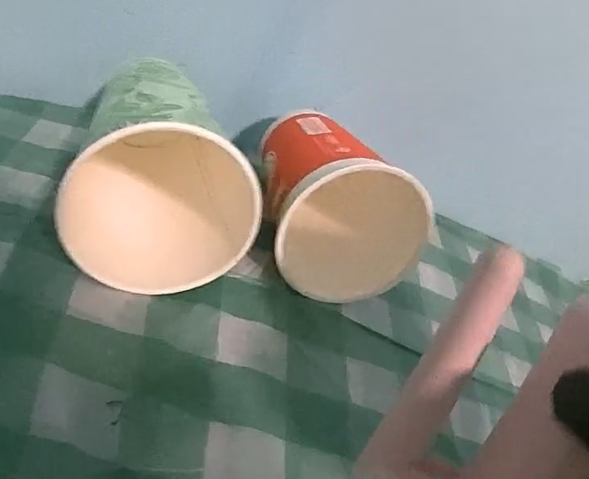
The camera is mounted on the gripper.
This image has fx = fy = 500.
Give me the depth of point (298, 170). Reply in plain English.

0.265 metres or so.

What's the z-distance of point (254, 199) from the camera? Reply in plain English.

Somewhere near 0.212 metres.

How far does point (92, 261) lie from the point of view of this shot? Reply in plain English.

I'd estimate 0.214 metres.

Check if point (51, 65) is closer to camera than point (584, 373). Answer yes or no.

no

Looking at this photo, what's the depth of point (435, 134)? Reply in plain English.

I'd estimate 0.380 metres.

